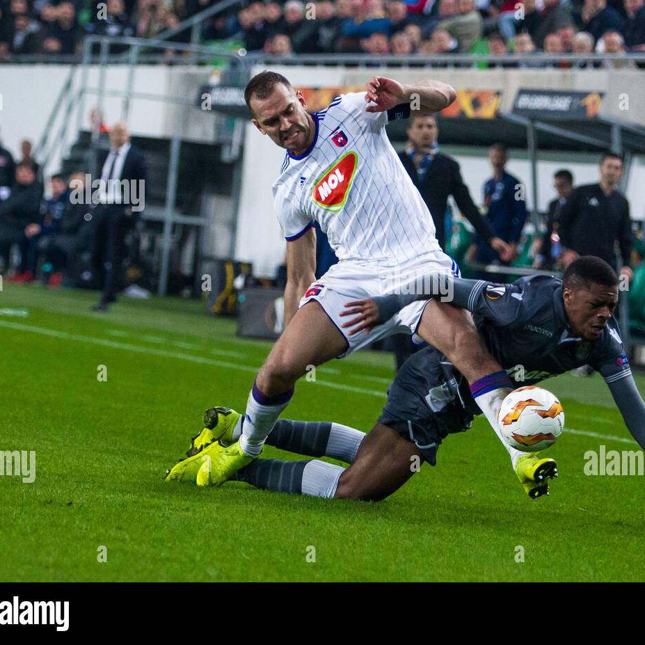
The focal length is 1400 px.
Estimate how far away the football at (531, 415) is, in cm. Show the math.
Endpoints: (497, 419), (565, 419)
Physical span ≈ 27.1 cm
Apparent span = 565 - 497 = 68 px
Distance = focal length * physical span / apparent span = 1400 * 27.1 / 68 = 557.9 cm
